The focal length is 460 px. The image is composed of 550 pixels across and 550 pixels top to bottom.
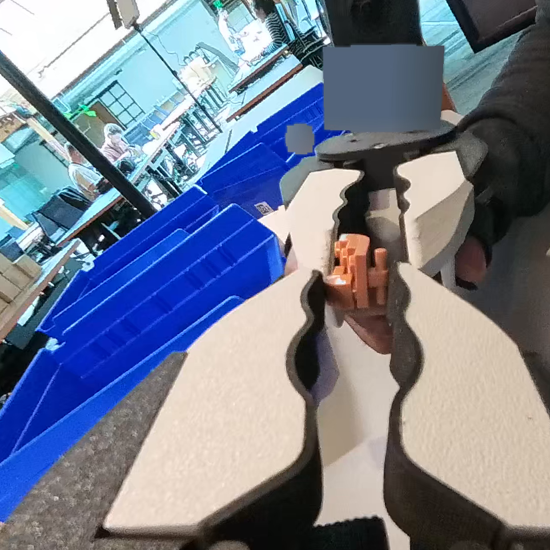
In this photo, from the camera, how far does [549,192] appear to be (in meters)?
0.318

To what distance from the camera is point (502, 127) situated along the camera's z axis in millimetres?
318

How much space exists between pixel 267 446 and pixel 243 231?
44.6 cm

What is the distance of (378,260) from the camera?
5.06 inches

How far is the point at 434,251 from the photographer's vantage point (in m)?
0.141

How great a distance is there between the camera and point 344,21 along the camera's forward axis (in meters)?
0.224

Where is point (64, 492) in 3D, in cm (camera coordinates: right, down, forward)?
(-2.9, 3.2, 7.0)

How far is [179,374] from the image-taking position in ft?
0.299

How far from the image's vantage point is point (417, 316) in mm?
100

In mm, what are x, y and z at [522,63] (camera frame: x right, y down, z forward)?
(194, -163, 341)

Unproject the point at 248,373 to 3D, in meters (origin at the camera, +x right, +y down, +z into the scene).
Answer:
(-0.004, 0.019, 0.089)

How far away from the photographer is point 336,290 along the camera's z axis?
13.1 centimetres

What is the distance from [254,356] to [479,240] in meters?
0.183

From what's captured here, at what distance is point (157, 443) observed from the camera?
7.6 centimetres
